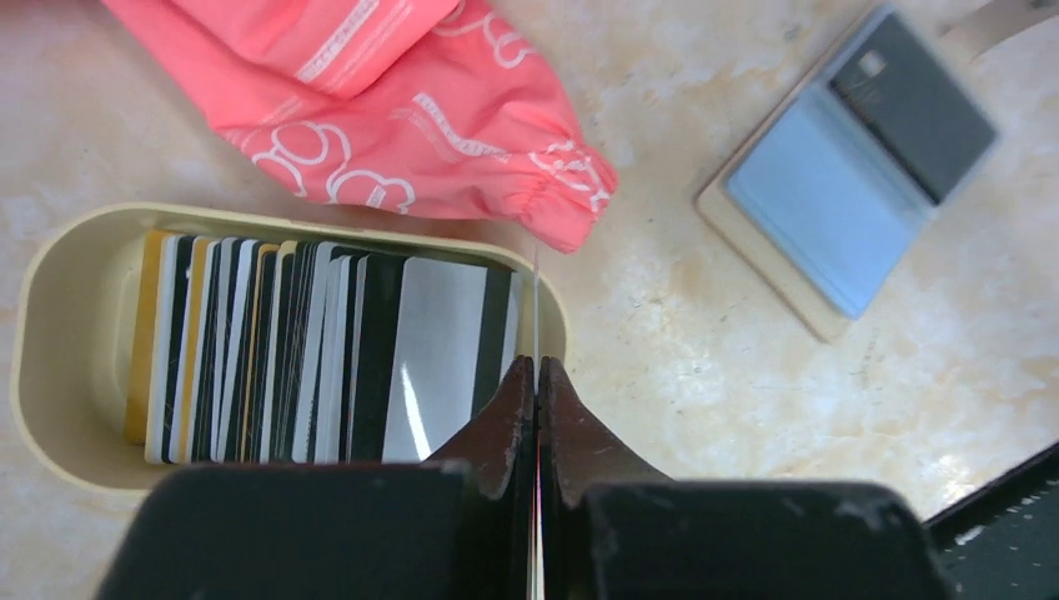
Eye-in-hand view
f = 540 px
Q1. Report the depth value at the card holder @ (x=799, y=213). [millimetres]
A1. 258 millimetres or so.

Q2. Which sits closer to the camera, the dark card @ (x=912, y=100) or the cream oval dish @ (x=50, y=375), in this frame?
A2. The cream oval dish is in front.

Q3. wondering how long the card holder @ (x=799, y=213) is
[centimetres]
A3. I'd say 14.3 centimetres.

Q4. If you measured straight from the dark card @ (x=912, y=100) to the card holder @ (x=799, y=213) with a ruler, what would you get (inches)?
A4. 3.3 inches

